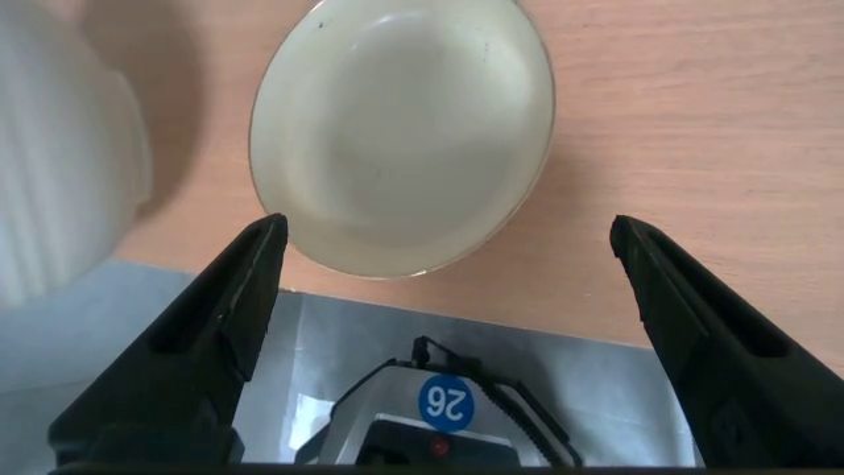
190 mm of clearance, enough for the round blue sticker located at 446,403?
Yes.

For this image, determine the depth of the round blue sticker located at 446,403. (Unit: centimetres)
76.5 cm.

